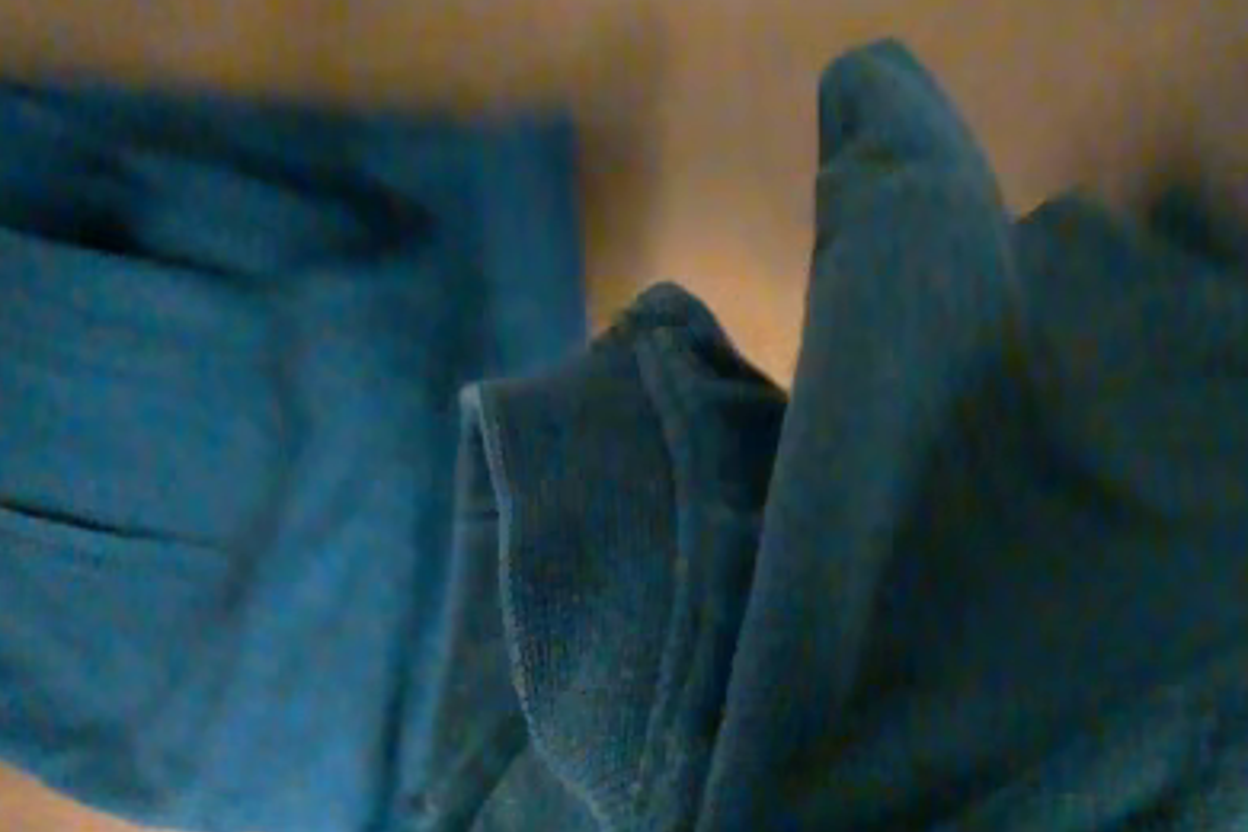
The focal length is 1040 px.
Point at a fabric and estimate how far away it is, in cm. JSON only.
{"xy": [251, 273], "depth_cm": 34.9}
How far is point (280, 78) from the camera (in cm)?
38.1
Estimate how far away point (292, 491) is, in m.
0.331
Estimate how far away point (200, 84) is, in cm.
39.0
